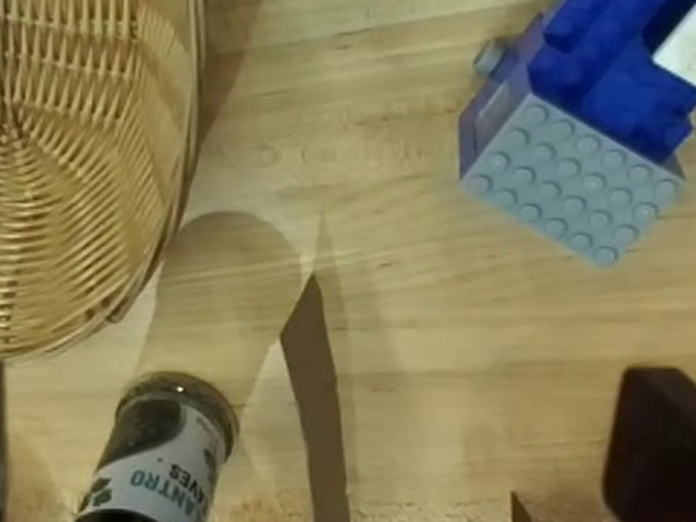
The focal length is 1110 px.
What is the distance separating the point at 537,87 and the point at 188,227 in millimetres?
145

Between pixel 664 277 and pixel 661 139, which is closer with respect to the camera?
pixel 661 139

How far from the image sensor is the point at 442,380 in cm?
43.0

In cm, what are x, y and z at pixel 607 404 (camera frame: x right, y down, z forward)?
(9.0, 5.2, 42.8)

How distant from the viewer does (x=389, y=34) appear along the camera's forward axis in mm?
368

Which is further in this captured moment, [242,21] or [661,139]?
[242,21]

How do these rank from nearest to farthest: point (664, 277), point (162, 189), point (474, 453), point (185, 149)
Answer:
point (185, 149)
point (162, 189)
point (664, 277)
point (474, 453)

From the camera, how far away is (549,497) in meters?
0.451

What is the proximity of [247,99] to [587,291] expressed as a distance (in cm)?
13.4

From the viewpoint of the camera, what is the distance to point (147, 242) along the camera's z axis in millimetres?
359

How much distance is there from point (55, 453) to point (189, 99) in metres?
0.210

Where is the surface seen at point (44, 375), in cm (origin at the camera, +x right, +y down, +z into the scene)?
(-12.5, 4.8, 44.7)

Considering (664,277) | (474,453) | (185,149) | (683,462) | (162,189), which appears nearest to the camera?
(683,462)

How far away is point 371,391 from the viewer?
0.435 m

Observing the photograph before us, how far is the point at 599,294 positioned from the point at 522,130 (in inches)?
4.30

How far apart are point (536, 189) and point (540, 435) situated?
14.4 centimetres

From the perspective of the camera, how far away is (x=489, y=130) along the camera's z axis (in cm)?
32.7

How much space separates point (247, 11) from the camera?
36.8cm

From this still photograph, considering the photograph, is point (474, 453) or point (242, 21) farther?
point (474, 453)

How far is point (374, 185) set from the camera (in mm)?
394

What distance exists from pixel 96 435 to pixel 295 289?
0.113m

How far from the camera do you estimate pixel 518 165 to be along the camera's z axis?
1.051ft

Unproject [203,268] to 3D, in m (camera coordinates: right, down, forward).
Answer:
(-0.054, 0.003, 0.416)
